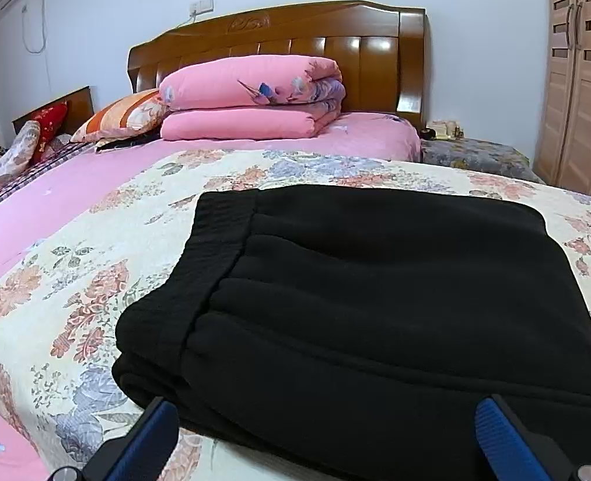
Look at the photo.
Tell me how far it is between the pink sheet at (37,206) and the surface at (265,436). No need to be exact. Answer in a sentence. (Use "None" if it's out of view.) The surface at (265,436) lies at a distance from the pink sheet at (37,206) of about 118 centimetres.
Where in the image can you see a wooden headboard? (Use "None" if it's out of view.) (283,37)
